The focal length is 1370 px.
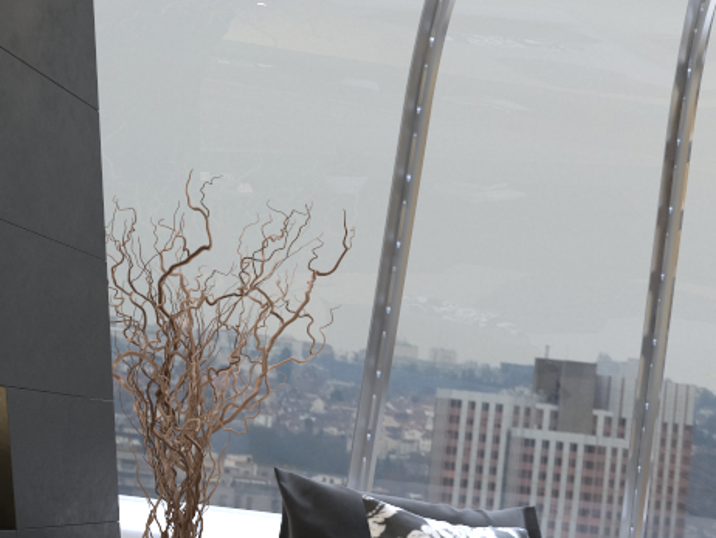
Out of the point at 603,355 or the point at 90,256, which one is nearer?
the point at 90,256

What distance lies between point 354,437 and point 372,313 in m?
0.59

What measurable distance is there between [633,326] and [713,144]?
2.89 ft

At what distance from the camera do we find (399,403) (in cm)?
638

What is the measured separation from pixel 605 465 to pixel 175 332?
7.98 feet

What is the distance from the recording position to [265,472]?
20.9ft

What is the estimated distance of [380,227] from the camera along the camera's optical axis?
6.22 m

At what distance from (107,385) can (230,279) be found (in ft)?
6.06

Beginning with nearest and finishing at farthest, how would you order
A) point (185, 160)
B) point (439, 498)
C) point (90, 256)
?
1. point (90, 256)
2. point (185, 160)
3. point (439, 498)

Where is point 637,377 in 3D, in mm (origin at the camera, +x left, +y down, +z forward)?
(-1274, 499, 6455)

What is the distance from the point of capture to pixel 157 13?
5.92 meters

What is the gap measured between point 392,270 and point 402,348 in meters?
0.39

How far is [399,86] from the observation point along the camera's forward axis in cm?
611

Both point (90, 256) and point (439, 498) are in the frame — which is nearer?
point (90, 256)

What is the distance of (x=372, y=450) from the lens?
611 cm

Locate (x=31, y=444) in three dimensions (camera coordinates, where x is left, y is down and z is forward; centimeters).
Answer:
(94, 50, 388)

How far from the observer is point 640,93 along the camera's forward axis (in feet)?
20.3

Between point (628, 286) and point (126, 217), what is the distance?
2289 millimetres

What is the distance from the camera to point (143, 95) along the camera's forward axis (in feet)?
19.7

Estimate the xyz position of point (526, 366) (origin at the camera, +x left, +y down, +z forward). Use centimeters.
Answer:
(-76, 45, 640)

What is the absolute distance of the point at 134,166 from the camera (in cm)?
607

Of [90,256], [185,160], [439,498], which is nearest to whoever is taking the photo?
[90,256]

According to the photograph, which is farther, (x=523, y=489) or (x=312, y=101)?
(x=523, y=489)
